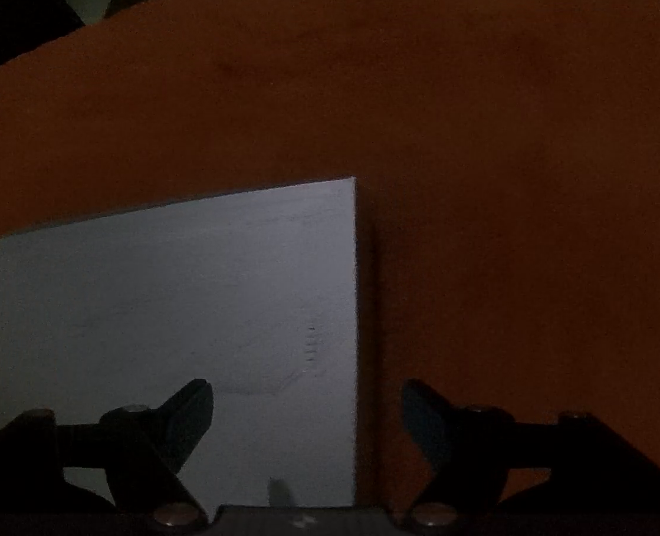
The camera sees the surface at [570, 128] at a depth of 10.2in.
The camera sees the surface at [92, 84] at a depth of 17.1in.
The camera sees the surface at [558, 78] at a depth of 10.9in.
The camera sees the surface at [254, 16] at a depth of 15.7in.
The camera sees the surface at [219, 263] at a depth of 9.3in.
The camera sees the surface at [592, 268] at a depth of 8.8in.
